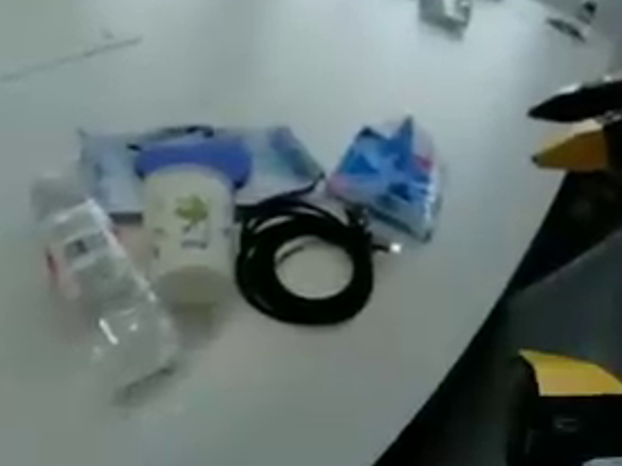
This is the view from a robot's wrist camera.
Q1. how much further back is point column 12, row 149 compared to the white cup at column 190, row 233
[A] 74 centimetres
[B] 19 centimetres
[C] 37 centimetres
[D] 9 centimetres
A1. D

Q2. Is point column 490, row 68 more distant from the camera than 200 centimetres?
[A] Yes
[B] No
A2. B

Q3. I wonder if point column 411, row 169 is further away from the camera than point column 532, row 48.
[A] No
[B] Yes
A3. A

